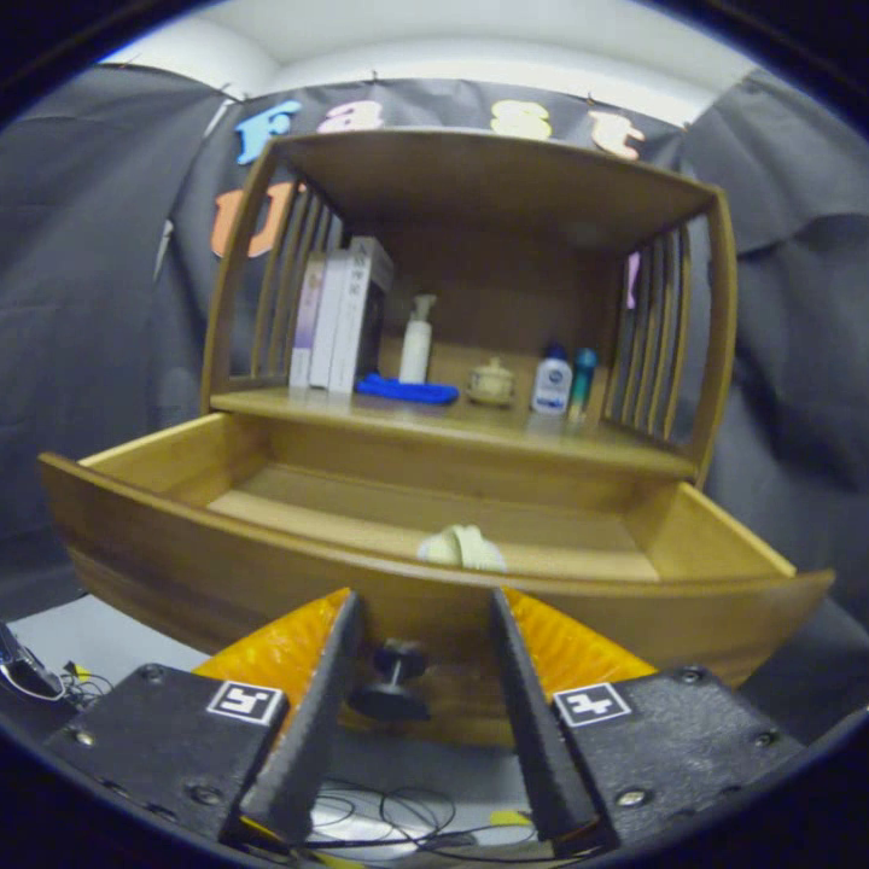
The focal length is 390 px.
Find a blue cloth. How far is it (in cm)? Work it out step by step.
Location: (407, 389)
Edge pixels: (359, 381), (455, 399)
Size in pixels = sqrt((455 - 359)^2 + (399 - 381)^2) = 98 px
Physical size ≈ 14.7 cm
Distance = focal length * physical size / size in pixels = 390 * 14.7 / 98 = 58.5 cm
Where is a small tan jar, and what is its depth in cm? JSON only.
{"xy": [491, 383], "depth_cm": 61.2}
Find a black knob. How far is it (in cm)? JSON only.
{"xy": [398, 664], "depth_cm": 13.0}
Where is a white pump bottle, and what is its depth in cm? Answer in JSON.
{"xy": [416, 342], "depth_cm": 64.1}
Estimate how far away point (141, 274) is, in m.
0.831
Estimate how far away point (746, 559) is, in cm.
19.5
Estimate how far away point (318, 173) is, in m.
0.407
